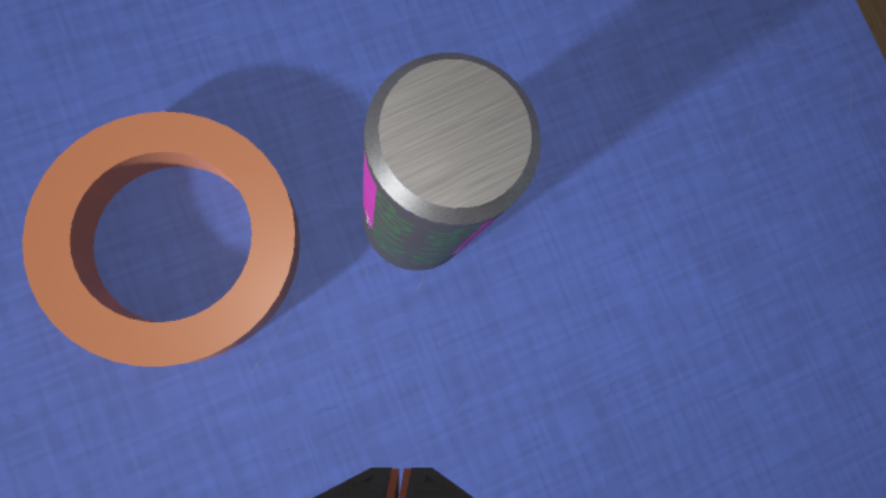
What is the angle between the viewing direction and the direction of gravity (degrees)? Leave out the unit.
11
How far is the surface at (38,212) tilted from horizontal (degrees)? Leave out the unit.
0
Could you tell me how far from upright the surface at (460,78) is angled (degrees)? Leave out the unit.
90
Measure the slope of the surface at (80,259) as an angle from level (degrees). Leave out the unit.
90
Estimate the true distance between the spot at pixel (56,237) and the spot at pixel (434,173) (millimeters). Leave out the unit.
187
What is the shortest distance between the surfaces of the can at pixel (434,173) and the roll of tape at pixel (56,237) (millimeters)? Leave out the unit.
31
